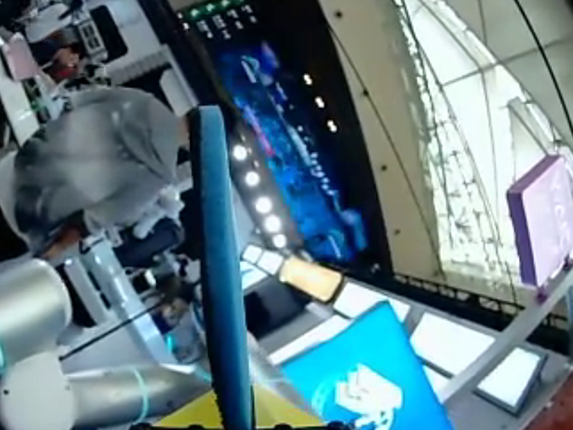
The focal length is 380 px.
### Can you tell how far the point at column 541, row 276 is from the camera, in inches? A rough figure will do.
About 72 inches from the camera.

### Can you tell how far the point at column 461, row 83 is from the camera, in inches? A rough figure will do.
About 189 inches from the camera.

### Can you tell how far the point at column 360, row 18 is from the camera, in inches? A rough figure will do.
About 205 inches from the camera.

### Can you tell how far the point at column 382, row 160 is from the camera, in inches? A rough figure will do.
About 231 inches from the camera.

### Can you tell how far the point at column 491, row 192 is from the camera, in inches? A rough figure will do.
About 198 inches from the camera.

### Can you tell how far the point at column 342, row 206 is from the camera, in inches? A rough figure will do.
About 255 inches from the camera.

